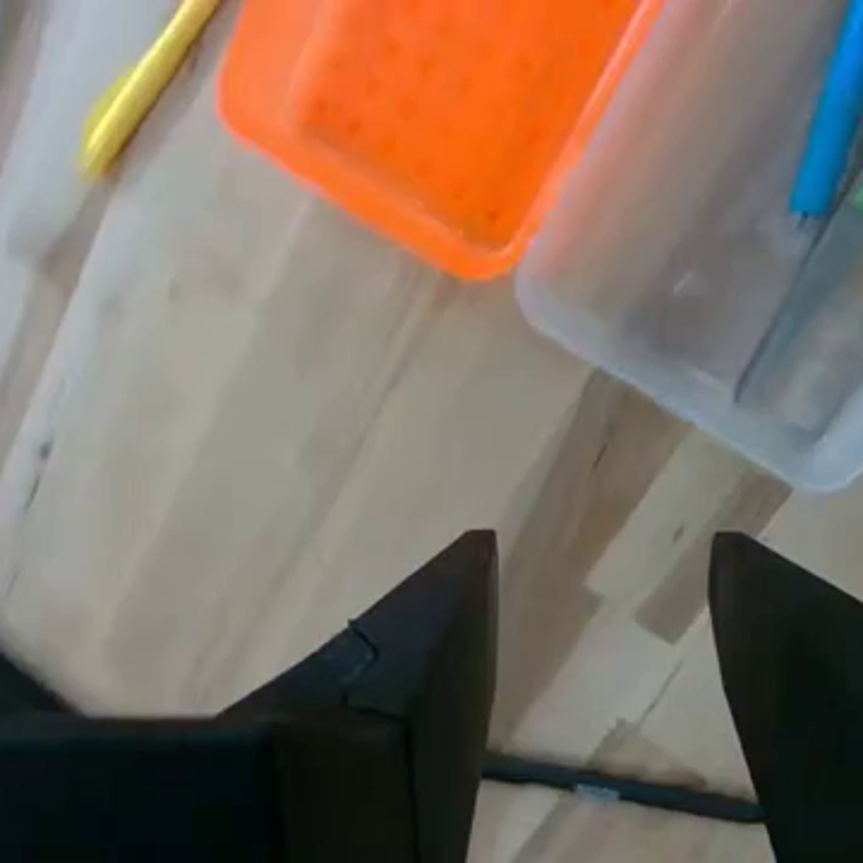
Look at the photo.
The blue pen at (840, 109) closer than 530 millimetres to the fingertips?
yes
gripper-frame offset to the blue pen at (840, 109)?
right 87 millimetres, then up 71 millimetres, then forward 182 millimetres
